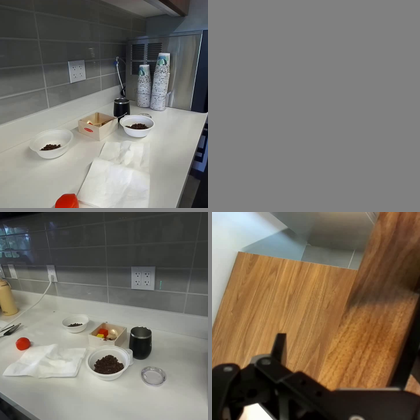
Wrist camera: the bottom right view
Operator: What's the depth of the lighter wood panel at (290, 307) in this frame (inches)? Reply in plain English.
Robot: About 22.7 in.
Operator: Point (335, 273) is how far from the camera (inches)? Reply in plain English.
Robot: 20.2 in from the camera.
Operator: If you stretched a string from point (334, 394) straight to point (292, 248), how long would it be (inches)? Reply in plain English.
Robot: Just about 38.6 in.
